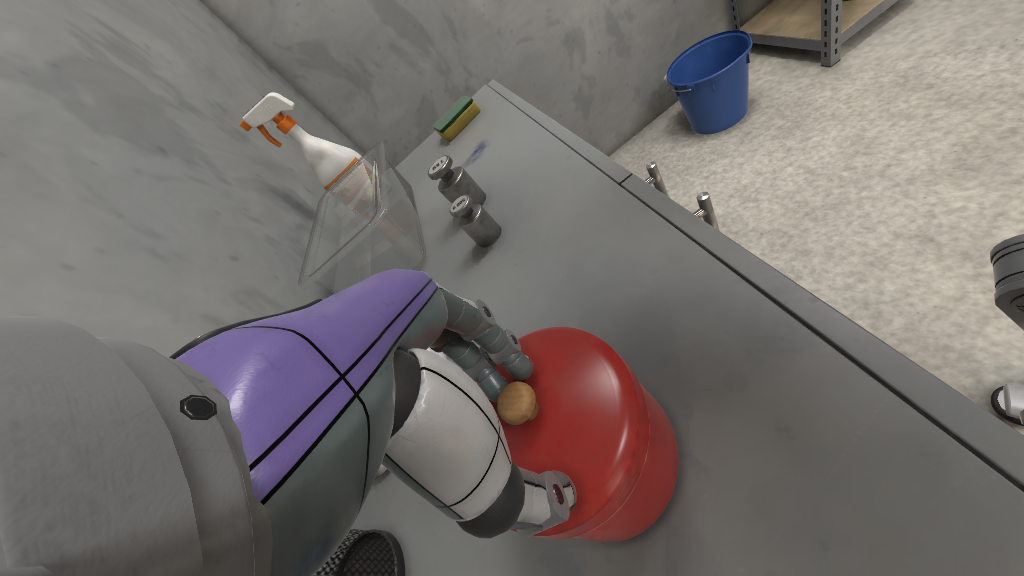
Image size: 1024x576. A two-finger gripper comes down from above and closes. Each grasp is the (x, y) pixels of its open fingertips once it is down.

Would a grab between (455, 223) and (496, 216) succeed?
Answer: Yes

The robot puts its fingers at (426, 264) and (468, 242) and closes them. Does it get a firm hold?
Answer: No

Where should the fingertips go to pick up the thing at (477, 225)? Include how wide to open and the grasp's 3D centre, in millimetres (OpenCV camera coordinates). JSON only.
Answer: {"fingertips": [[458, 237], [491, 204]], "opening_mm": 58, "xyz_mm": [-47, -84, 452]}

